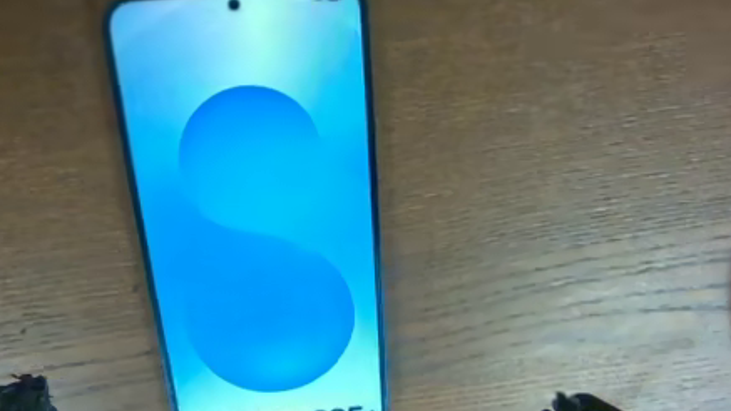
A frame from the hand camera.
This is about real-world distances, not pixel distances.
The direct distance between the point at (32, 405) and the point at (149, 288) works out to 9.3 centimeters.
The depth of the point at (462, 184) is 18.8 centimeters.
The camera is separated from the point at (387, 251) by 18.9 centimeters.
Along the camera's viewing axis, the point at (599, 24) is 18.3 centimeters out.
